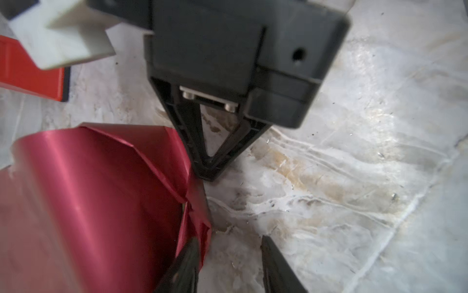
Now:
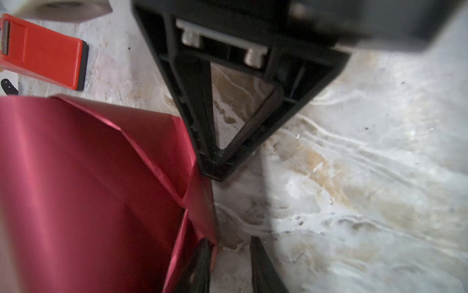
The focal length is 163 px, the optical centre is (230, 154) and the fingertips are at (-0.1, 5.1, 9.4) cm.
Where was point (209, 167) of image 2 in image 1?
[202, 171]
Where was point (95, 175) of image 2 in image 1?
[115, 184]
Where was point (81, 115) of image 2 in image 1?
[103, 138]
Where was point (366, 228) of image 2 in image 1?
[316, 203]
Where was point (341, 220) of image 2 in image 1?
[299, 200]
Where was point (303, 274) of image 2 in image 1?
[276, 242]
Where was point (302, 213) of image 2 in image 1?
[273, 197]
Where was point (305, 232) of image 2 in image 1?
[276, 211]
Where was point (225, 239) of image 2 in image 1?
[216, 224]
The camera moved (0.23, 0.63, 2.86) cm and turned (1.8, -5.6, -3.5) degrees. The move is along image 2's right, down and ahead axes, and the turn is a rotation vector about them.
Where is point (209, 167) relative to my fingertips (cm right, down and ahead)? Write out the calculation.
Same point in image 1: (202, 171)
Lens distortion: small
With the camera's turn undone = (202, 171) rotated by (-1.8, 5.6, 3.5) degrees = (217, 175)
Shift in x = 217 - 209 = 8 px, too small to triangulate
Estimated depth ≈ 9.5 cm
Right of the camera = (x - centre x) · depth / focal length = (209 - 230) · 9.5 / 163 = -1.2 cm
Down from the camera = (y - centre y) · depth / focal length = (167 - 154) · 9.5 / 163 = 0.8 cm
Offset = (right, down, depth) - fingertips = (-1.2, 0.8, 9.5) - (-0.1, 5.1, 9.4) = (-1.1, -4.3, 0.1) cm
Between the fingers? no
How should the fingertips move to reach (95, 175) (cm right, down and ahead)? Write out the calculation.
Same point in image 1: (115, 184)
Lens distortion: small
With the camera's turn undone = (115, 184) rotated by (-1.8, 5.6, 3.5) degrees = (135, 181)
Shift in x = 135 - 95 = 40 px
Pixels from centre = 135 - 230 = -95 px
Depth = (focal length · move right - pixels from centre · move ahead) / shift = (163 · 0.23 - (-95) · 2.86) / 40 = (37.49 - (-271.7)) / 40 = 309.19 / 40 = 7.7 cm
Right of the camera = (x - centre x) · depth / focal length = (95 - 230) · 7.7 / 163 = -6.4 cm
Down from the camera = (y - centre y) · depth / focal length = (175 - 154) · 7.7 / 163 = 1.0 cm
Offset = (right, down, depth) - fingertips = (-6.4, 1.0, 7.7) - (-0.1, 5.1, 9.4) = (-6.3, -4.1, -1.7) cm
Between the fingers? no
